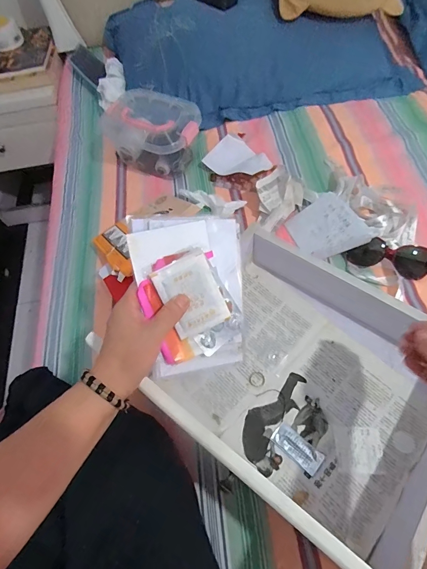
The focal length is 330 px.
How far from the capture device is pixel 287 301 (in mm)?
558

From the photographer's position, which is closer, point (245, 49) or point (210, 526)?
point (210, 526)

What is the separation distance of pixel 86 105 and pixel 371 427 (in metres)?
0.969

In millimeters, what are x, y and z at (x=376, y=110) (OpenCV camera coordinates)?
(379, -405, 764)

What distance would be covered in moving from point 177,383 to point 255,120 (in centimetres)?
64.6

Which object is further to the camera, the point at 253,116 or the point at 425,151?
the point at 253,116

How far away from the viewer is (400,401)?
0.464 metres

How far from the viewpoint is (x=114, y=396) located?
301 millimetres

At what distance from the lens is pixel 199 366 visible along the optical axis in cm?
38.0

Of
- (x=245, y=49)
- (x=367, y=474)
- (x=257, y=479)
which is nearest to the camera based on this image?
(x=257, y=479)

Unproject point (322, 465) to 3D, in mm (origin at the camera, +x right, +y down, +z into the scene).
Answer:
(143, 238, 432)

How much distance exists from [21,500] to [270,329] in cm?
38.1

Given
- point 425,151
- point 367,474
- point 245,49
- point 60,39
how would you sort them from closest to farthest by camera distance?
point 367,474
point 425,151
point 245,49
point 60,39

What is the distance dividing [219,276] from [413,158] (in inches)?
22.42

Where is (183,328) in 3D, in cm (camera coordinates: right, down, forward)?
(-3.2, 4.7, 35.1)

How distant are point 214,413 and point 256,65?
0.777 m

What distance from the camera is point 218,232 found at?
0.373 metres

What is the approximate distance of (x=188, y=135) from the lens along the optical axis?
0.659 metres

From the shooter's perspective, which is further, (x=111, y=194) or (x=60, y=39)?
(x=60, y=39)

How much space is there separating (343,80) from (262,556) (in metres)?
0.963

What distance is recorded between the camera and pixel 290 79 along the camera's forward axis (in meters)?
0.791

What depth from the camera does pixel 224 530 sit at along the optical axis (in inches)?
16.75

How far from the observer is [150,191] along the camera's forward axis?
704mm
